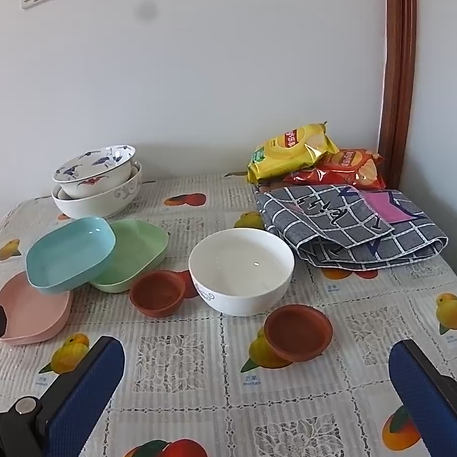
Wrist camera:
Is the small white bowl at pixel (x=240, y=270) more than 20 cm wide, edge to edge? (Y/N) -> N
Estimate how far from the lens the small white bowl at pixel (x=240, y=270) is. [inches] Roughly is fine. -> 16
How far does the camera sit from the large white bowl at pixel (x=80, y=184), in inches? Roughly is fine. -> 19
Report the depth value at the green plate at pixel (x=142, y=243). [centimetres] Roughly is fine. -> 49
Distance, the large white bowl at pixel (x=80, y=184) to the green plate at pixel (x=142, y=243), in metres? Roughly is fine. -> 0.17
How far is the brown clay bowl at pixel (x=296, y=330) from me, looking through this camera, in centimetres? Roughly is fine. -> 33
